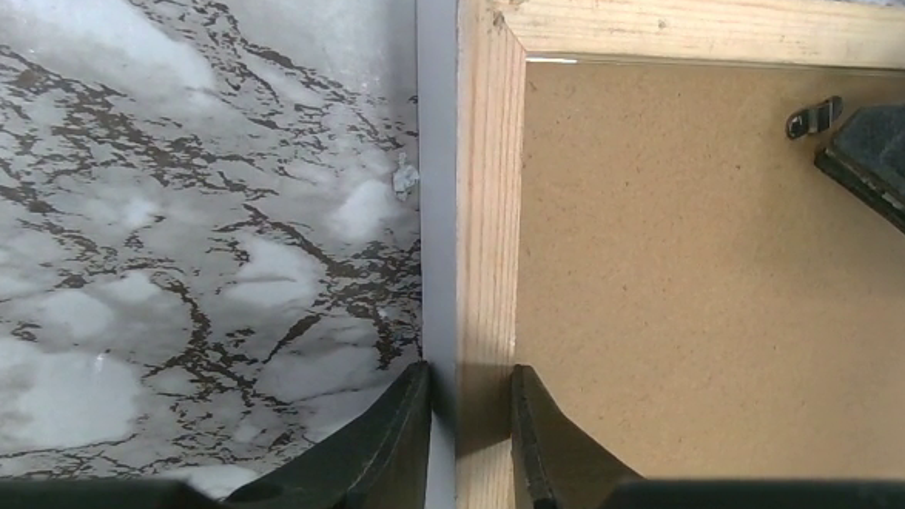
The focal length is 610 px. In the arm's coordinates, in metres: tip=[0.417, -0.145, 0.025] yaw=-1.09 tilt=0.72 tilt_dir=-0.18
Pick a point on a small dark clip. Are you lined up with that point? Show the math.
Small dark clip: at (816, 116)
Going straight down, the gripper lands at: (471, 378)
Offset right in the picture ≈ 0.106 m
Offset up in the picture ≈ 0.061 m
Picture right, in the arm's axes = (cos(yaw), sin(yaw)) = (cos(-1.09), sin(-1.09)) = (0.462, -0.887)
Picture up, in the arm's axes = (-sin(yaw), cos(yaw)) = (0.887, 0.462)
Move = offset right × picture right + offset up × picture up = 0.106 × (0.462, -0.887) + 0.061 × (0.887, 0.462) = (0.103, -0.066) m
Goal = tip + move = (0.417, -0.145) + (0.103, -0.066) = (0.520, -0.211) m
Length of the move = √(0.103² + (-0.066)²) = 0.122 m
Lined up (within 0.02 m)? 0.122 ≥ 0.02, so no
